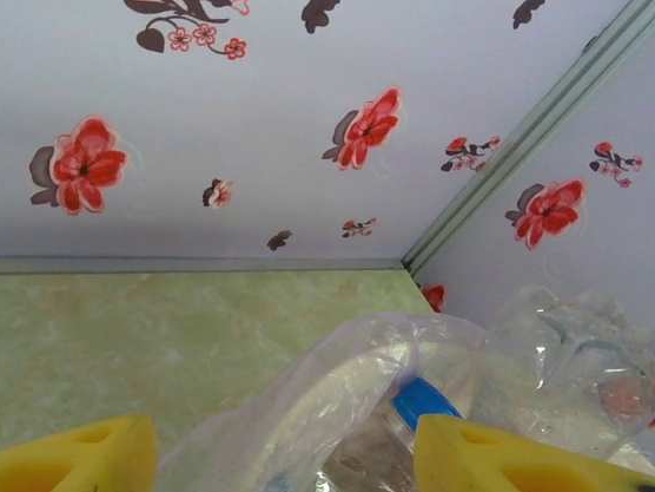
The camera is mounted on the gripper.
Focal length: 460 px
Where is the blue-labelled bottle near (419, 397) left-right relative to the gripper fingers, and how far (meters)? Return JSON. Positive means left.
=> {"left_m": -0.057}
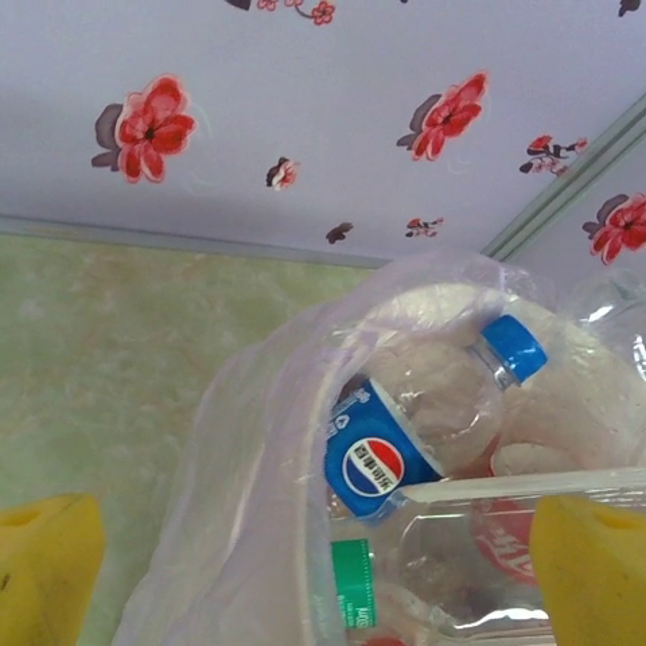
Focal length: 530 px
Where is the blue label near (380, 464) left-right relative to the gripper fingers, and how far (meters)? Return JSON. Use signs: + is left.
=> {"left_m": -0.028}
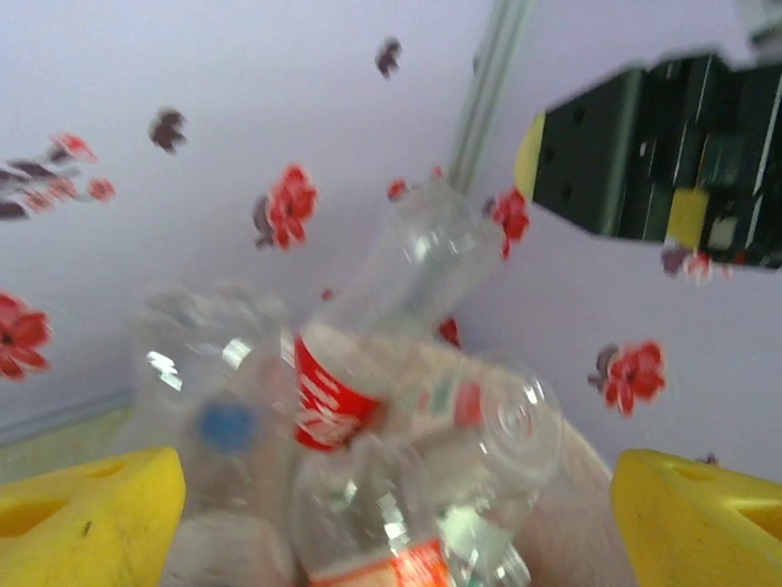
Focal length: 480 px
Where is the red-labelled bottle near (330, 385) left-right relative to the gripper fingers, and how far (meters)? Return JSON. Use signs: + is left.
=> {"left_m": 0.037}
